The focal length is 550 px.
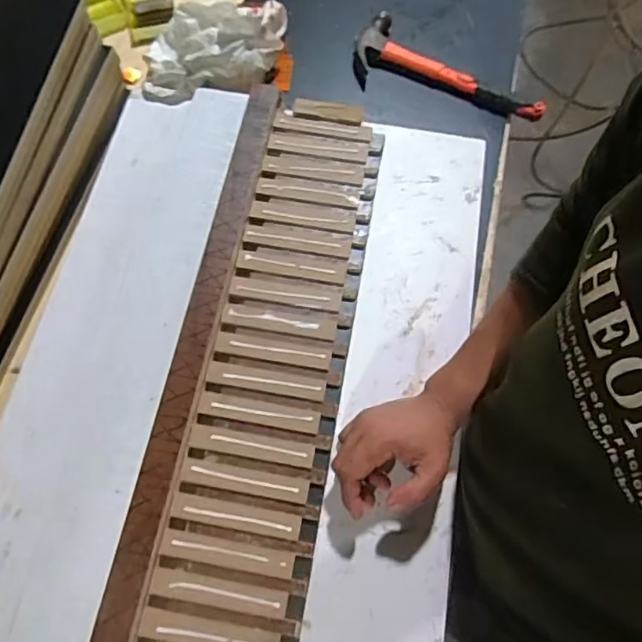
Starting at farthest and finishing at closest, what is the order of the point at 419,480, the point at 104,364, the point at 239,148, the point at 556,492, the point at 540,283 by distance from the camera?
the point at 239,148
the point at 104,364
the point at 419,480
the point at 540,283
the point at 556,492

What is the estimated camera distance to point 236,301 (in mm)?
553

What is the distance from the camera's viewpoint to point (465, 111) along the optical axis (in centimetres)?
71.5

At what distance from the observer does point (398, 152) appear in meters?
0.657

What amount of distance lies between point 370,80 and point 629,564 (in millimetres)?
629

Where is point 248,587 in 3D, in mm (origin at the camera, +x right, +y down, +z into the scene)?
(-60, 222, 445)

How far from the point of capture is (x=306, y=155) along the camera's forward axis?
0.631 meters

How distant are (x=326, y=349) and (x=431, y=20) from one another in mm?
530

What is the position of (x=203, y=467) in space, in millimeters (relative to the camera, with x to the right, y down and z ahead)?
(-105, 131, 485)

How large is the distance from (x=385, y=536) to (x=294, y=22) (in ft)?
2.178

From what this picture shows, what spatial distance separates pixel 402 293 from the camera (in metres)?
0.583

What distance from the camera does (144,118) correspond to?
67.4 cm

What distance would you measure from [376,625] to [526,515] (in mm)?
186

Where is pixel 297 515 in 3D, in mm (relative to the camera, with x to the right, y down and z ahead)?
(-21, 170, 470)

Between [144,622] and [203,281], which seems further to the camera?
[203,281]

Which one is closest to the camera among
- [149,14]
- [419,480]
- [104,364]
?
[419,480]

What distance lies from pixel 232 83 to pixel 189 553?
0.528m

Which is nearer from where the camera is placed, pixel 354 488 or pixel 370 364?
pixel 354 488

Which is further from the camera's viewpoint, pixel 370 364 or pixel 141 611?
pixel 370 364

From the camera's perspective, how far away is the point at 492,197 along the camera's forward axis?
66.2 centimetres

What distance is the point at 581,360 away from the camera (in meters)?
0.279

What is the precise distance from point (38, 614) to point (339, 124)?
57.0 cm

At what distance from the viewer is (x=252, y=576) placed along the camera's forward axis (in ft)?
1.474
